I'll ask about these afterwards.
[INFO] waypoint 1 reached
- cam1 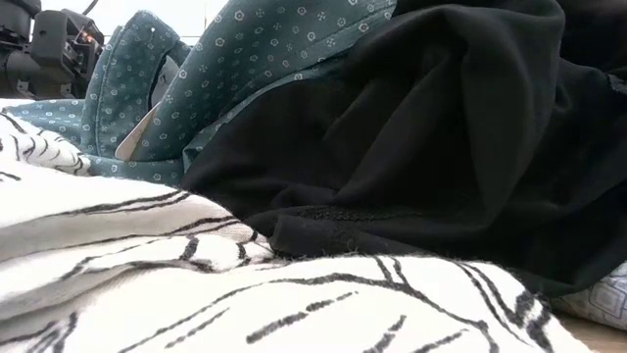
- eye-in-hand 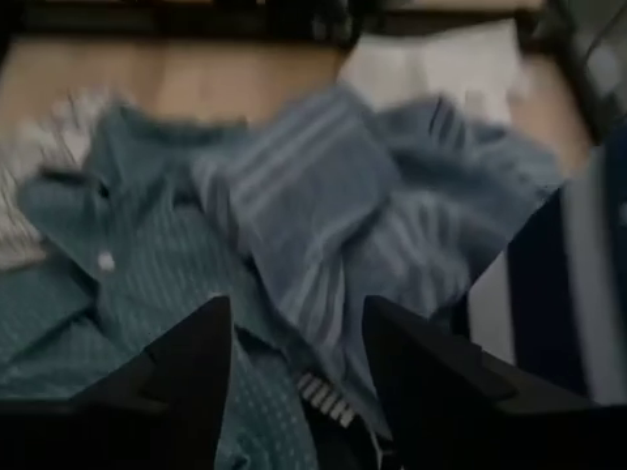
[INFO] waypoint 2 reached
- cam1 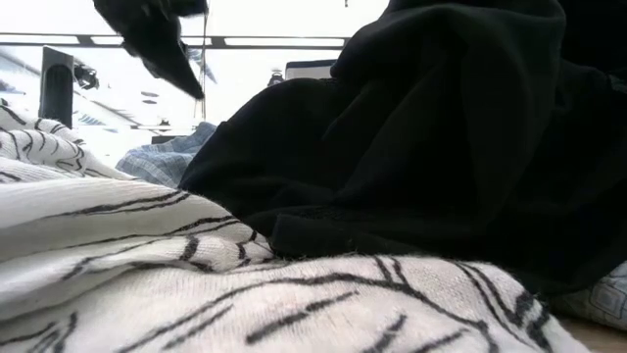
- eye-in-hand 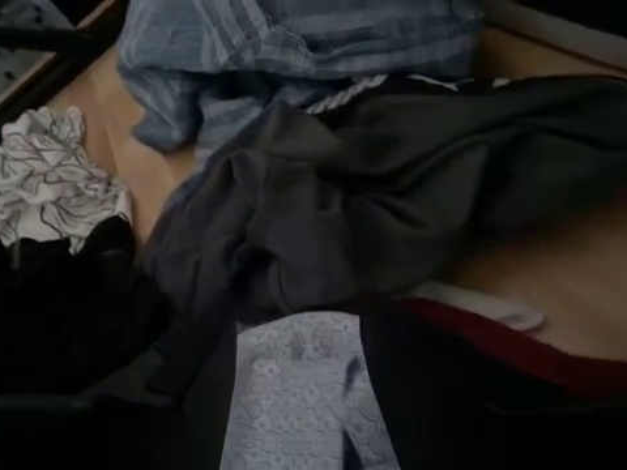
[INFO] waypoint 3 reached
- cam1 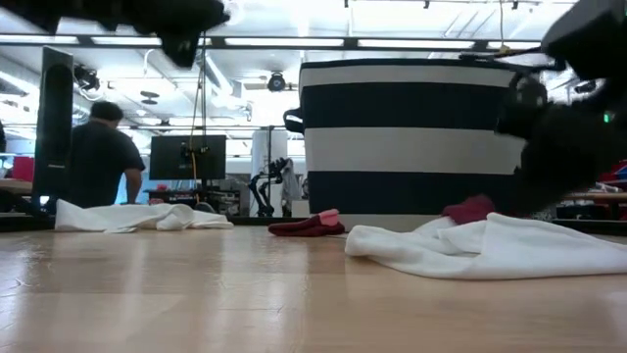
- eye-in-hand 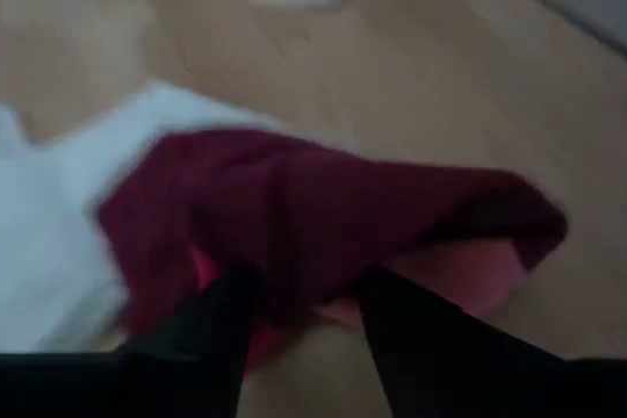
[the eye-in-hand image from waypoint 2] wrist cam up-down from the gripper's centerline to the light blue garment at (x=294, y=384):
5.6cm down
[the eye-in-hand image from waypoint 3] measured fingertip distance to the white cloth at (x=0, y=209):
13.8cm
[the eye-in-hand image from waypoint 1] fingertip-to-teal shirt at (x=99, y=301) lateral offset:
12.6cm to the left
